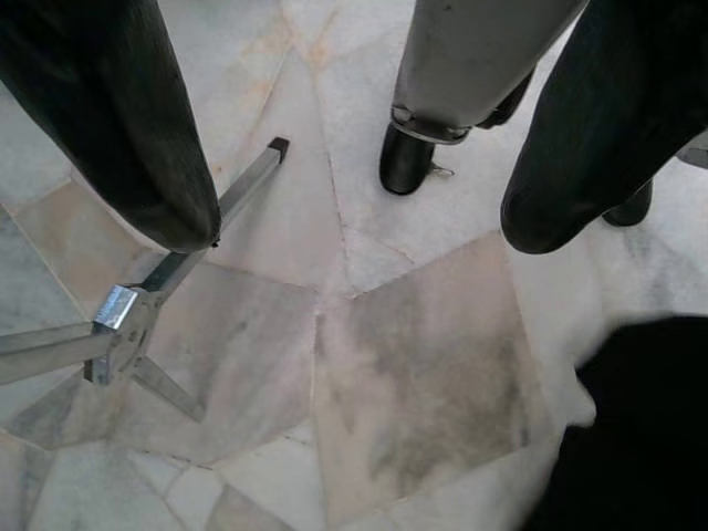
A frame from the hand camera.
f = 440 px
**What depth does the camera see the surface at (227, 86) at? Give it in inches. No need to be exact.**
The camera is 25 in from the surface at (227, 86).

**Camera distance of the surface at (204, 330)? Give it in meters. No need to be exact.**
0.66 m from the camera.

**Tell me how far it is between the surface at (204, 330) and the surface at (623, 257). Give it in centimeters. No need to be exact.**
61 cm

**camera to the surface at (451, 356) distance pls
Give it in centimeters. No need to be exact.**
About 64 cm from the camera.

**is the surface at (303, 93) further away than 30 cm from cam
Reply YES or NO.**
YES

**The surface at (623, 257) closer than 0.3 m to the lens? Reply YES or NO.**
NO

